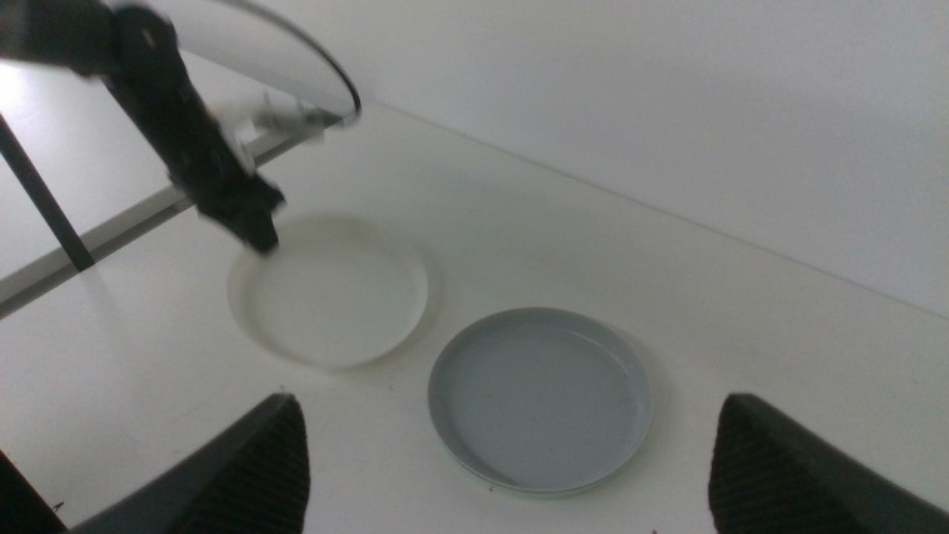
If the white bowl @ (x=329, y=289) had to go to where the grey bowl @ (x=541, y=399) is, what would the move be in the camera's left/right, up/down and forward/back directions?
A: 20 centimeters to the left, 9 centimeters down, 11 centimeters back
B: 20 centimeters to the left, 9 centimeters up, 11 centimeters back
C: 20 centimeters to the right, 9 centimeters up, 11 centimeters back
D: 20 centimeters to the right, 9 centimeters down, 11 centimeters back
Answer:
D: 20 centimeters to the right, 9 centimeters down, 11 centimeters back
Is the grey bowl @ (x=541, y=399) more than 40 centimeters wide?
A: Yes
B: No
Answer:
B: No
